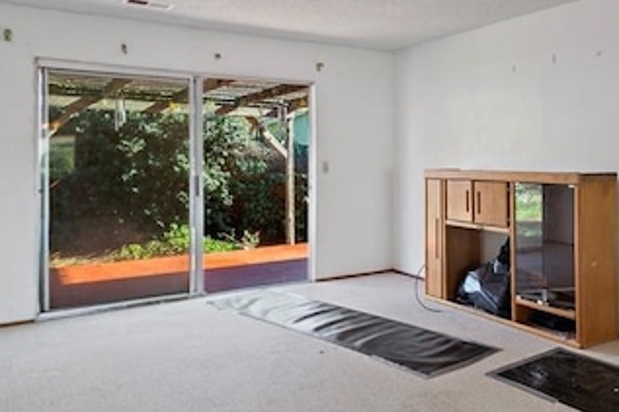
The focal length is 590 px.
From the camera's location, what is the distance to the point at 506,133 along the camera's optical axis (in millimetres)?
4856

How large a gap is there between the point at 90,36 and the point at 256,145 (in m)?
1.74

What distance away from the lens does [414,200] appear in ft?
19.9

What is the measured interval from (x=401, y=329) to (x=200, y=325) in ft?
4.91

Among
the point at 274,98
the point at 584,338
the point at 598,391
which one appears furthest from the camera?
the point at 274,98

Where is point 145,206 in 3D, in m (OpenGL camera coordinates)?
(-1.36, 0.01, -5.16)

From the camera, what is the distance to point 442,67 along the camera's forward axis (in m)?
5.58

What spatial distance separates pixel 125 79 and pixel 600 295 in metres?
4.03

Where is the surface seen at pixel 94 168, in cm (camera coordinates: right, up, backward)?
(-170, 31, -493)

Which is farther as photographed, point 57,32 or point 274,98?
point 274,98

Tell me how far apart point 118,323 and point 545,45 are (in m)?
3.93

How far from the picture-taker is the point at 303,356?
3.75 metres

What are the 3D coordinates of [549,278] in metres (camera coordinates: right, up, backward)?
(1.72, -0.51, -4.05)

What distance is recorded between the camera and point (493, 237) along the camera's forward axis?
5.12 metres

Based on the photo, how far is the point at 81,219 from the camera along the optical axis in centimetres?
494

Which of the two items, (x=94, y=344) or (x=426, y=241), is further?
(x=426, y=241)

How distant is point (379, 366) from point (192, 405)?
3.62 feet

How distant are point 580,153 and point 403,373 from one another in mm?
2142

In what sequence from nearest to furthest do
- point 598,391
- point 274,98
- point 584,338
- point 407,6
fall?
point 598,391 → point 584,338 → point 407,6 → point 274,98

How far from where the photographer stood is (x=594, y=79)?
402cm

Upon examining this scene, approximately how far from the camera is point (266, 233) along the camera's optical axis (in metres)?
6.14

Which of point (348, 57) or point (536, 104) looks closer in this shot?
point (536, 104)

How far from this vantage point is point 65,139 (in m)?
4.83
